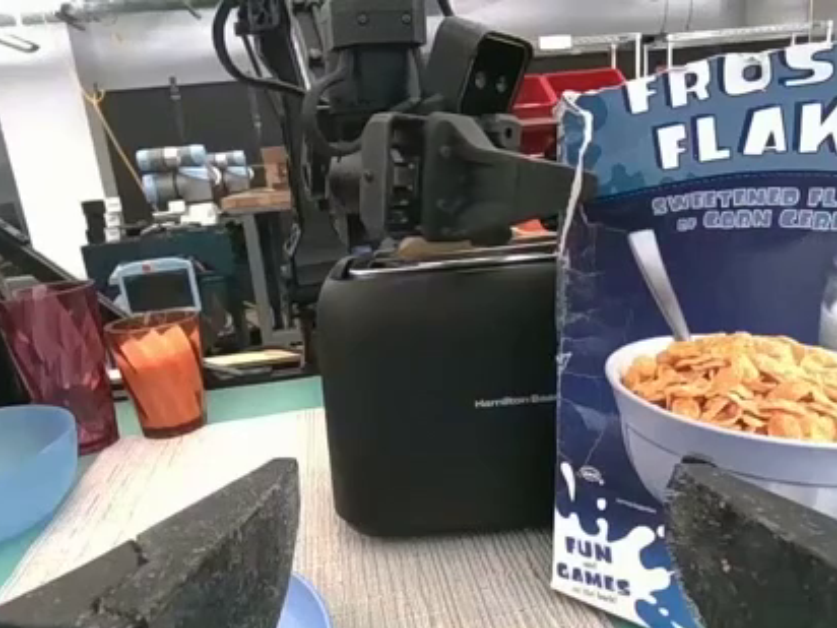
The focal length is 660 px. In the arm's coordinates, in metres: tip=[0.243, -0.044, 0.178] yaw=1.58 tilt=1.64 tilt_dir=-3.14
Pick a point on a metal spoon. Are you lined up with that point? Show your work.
Metal spoon: at (642, 240)
Where the gripper would land if lowered vertically: below the image
Gap right in the image ≈ 0.098 m
Gap up in the image ≈ 0.210 m
Image right, in the arm's axes = (cos(yaw), sin(yaw)) = (cos(1.58), sin(1.58)) = (-0.009, 1.000)
Image up, in the arm's axes = (-sin(yaw), cos(yaw)) = (-1.000, -0.009)
Move = gap right * image right + gap up * image up = 0.098 * (-0.009, 1.000) + 0.210 * (-1.000, -0.009) = (-0.211, 0.096) m
Goal = tip + move = (0.243, -0.044) + (-0.211, 0.096) = (0.032, 0.052) m
Length of the move = sqrt((-0.211)^2 + 0.096^2) = 0.232 m
Lined up (within 0.02 m)? 0.232 >= 0.02, so no
